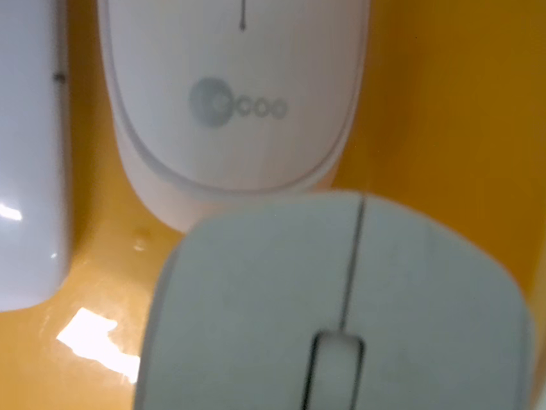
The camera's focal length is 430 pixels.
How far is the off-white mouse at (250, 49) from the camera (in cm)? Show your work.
Actual size ≈ 5.9 cm
Edge pixels: (102, 49), (364, 49)
Size in pixels = 364 - 102 = 262 px
Depth = focal length * actual size / size in pixels = 430 * 5.9 / 262 = 9.7 cm
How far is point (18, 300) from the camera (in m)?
0.118
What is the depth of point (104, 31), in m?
0.094
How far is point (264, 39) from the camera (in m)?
0.096
